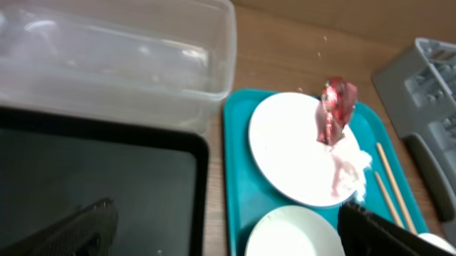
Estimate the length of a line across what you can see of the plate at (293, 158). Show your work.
Actual span ≈ 17.8 cm
Opposite edges: (273, 95), (316, 206)
Span in the image = √((316 − 273)² + (206 − 95)²) = 119 px
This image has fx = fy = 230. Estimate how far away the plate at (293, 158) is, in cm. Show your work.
Depth = focal length × actual span ÷ span in the image = 230 × 17.8 ÷ 119 = 34.4 cm
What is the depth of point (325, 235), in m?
0.273
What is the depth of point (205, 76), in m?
0.384
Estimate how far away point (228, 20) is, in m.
0.324
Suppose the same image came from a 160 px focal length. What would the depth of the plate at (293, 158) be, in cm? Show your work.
Depth = focal length × actual span ÷ span in the image = 160 × 17.8 ÷ 119 = 23.9 cm
